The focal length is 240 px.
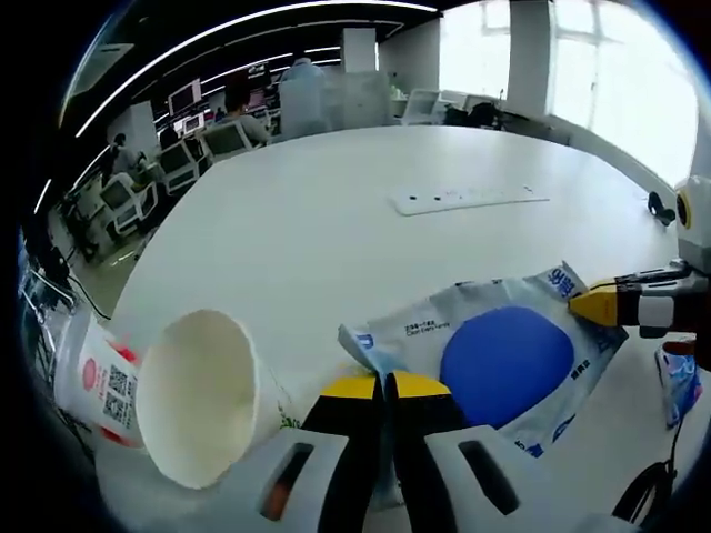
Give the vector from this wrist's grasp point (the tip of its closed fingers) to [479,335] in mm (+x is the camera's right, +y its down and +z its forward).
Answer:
(67, -12, 11)

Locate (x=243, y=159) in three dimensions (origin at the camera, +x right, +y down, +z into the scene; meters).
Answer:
(-0.403, -0.347, 0.565)

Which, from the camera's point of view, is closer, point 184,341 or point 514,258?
point 184,341

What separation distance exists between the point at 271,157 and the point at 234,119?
151.1 cm

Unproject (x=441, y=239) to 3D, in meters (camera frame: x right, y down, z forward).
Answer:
(0.068, -0.037, 0.242)

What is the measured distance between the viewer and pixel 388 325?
0.465 ft

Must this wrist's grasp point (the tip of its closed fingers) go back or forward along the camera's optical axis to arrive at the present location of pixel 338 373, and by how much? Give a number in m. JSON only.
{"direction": "forward", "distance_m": 0.021}

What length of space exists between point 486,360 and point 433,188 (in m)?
0.274

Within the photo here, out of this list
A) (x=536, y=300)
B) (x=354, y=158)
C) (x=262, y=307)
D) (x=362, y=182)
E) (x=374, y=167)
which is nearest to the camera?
(x=536, y=300)

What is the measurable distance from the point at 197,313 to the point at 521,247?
0.951 feet

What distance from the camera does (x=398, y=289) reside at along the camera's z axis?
0.641ft

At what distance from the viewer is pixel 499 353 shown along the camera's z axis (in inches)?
4.95

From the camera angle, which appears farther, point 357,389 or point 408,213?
point 408,213

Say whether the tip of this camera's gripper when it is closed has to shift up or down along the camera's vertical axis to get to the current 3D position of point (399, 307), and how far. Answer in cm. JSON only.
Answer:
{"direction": "up", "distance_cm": 2.5}

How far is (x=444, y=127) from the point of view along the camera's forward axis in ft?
2.388

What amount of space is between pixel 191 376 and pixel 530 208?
0.420 m

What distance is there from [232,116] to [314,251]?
2002mm

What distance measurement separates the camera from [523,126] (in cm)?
171.2

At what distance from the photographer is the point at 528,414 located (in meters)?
0.099

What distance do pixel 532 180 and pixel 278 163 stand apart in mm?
561

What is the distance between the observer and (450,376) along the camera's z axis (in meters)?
0.119

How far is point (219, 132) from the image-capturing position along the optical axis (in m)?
1.388

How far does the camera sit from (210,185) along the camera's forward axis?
1.426 feet

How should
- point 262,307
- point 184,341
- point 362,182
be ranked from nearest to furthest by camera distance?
point 184,341 → point 262,307 → point 362,182

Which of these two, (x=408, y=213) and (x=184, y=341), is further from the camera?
(x=408, y=213)

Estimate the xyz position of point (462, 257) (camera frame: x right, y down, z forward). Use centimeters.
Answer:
(8.4, -1.7, 22.1)

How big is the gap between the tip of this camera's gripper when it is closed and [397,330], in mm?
27
